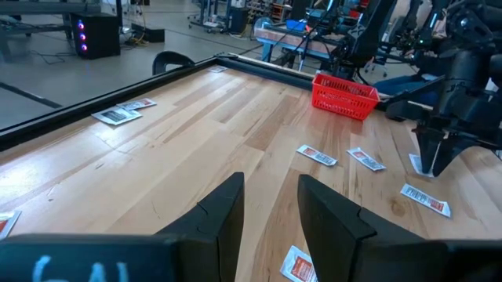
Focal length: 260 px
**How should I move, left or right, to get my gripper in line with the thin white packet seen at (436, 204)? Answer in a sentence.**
The thin white packet seen at (436, 204) lies to the gripper's right.

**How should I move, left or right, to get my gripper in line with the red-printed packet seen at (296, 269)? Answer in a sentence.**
The red-printed packet seen at (296, 269) lies to the gripper's right.

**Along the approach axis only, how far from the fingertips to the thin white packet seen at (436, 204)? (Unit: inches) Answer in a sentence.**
In the gripper's forward direction, the gap from the tips to the thin white packet seen at (436, 204) measures 8.5 in.

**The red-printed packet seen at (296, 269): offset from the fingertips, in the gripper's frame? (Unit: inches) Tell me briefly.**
It's 1.2 in right, 5.4 in down and 3.4 in forward.

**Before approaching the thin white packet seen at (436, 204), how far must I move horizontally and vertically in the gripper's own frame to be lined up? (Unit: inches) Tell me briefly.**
Go 10.0 in right and 6.0 in down.

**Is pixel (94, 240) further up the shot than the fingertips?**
No.

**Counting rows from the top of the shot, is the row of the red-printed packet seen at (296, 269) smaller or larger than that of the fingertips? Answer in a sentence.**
The row number is larger for the red-printed packet seen at (296, 269).

